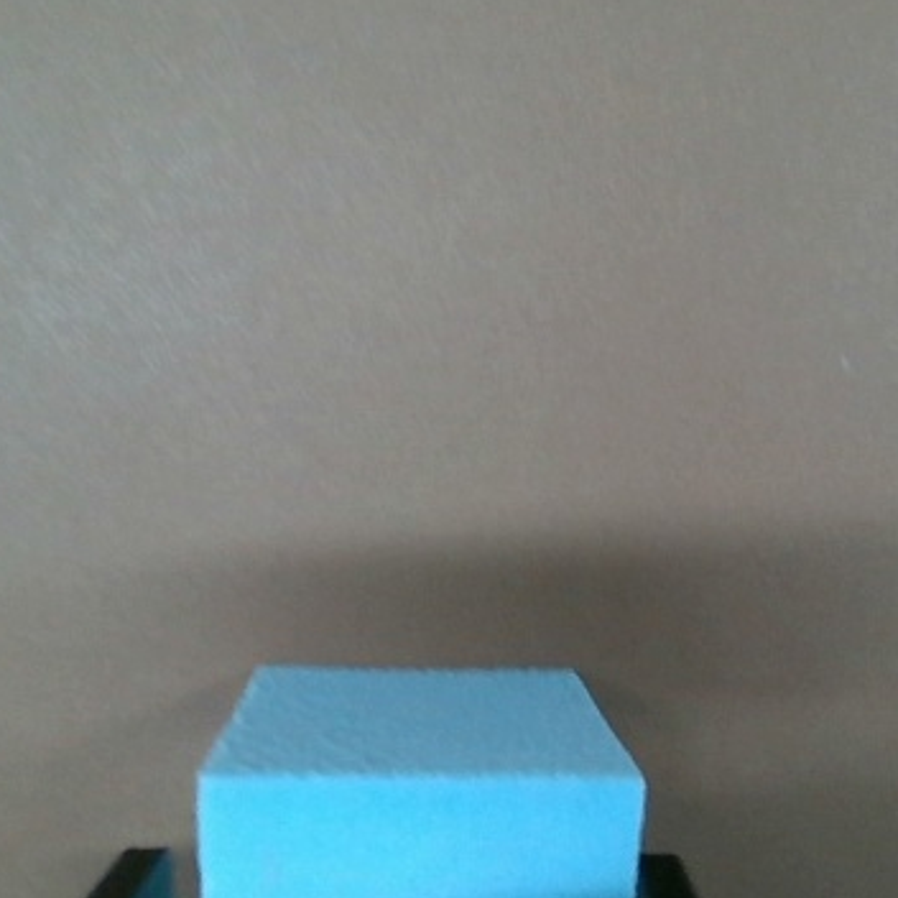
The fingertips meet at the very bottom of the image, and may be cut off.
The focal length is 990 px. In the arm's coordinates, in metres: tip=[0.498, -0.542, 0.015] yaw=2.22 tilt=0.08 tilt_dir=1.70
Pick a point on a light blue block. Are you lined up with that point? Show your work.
Light blue block: pixel (414, 889)
Spot straight below the gripper: (402, 890)
Gap right in the image ≈ 0.002 m
Gap up in the image ≈ 0.016 m
Image right, in the arm's axes = (cos(yaw), sin(yaw)) = (cos(2.22), sin(2.22)) = (-0.605, 0.797)
Image up, in the arm's axes = (-sin(yaw), cos(yaw)) = (-0.797, -0.605)
Move = gap right * image right + gap up * image up = 0.002 * (-0.605, 0.797) + 0.016 * (-0.797, -0.605) = (-0.014, -0.008) m
Target = tip + move = (0.498, -0.542) + (-0.014, -0.008) = (0.484, -0.550) m
Distance to move = sqrt((-0.014)^2 + (-0.008)^2) = 0.016 m
Lined up (within 0.02 m)? 0.016 < 0.02, so yes
